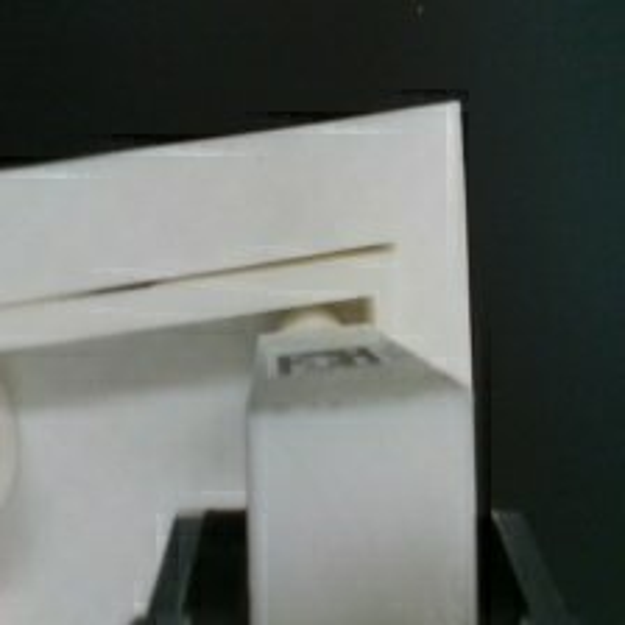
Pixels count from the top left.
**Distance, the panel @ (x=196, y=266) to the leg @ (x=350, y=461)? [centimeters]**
Roughly 7.2 centimeters in a straight line.

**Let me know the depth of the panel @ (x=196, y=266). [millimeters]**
Roughly 119 millimeters.

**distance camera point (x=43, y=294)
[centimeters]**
Close to 11.8 centimeters.

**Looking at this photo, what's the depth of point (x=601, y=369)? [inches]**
6.2 inches or so.

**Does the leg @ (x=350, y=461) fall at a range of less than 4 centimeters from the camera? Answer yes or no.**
no

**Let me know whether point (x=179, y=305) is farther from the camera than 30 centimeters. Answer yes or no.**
no

